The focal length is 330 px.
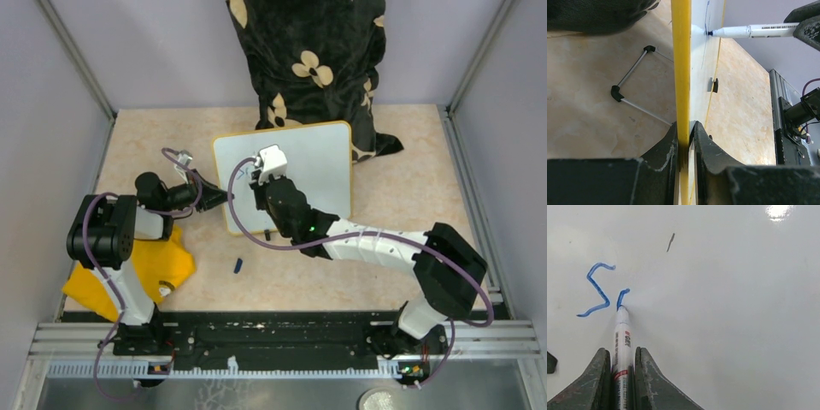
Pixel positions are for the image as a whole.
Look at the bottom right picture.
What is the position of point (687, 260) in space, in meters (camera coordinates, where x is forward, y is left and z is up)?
(0.193, -0.001, 0.027)

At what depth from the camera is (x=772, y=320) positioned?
19.8 cm

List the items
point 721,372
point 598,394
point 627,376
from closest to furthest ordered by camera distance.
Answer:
point 598,394
point 627,376
point 721,372

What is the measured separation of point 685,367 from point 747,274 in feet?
0.241

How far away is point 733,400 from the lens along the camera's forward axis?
222 mm

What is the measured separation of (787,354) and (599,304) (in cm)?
11.9

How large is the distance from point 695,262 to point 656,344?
0.199 feet

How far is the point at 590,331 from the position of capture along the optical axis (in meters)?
0.219

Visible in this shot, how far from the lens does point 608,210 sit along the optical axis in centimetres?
18.8

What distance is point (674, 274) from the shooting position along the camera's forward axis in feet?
0.647

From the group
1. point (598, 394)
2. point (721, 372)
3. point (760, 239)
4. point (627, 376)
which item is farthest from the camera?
point (721, 372)

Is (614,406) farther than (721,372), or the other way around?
(721,372)

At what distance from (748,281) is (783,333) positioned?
0.037m

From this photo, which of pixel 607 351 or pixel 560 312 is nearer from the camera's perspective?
pixel 607 351

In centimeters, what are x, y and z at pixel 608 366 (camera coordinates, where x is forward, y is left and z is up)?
(11.7, 2.8, -2.1)

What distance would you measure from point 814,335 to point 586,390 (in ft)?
0.482

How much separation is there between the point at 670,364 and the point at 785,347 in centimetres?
7.2

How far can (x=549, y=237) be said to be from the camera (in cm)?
19.7

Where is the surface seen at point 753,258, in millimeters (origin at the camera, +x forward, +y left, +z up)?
(187, -37, 27)

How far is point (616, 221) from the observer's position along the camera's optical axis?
0.622 ft

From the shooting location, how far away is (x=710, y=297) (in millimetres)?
199

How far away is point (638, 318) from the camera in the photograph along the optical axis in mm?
211

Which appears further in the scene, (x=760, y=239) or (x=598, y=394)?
(x=760, y=239)
